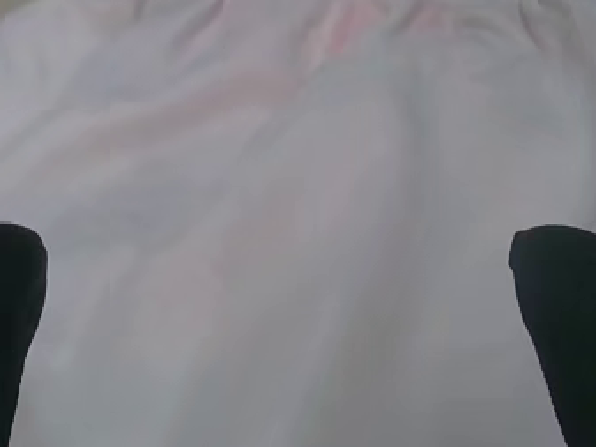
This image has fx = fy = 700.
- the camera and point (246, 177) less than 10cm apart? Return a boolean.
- false
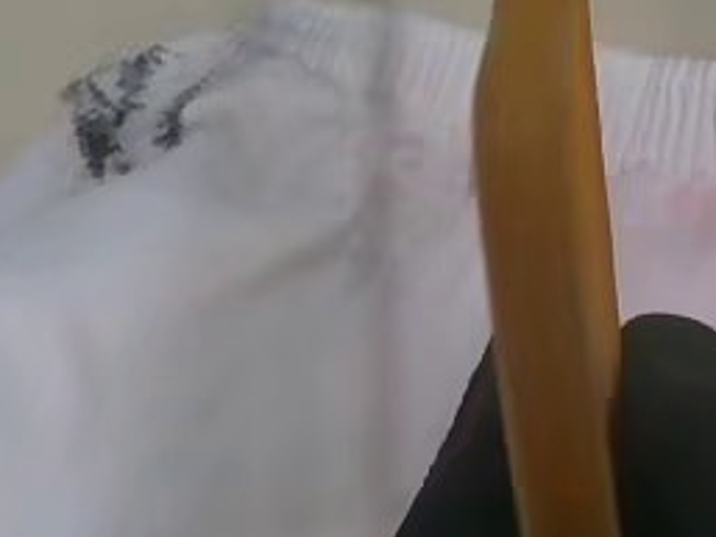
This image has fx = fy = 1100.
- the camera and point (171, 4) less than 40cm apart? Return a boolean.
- true
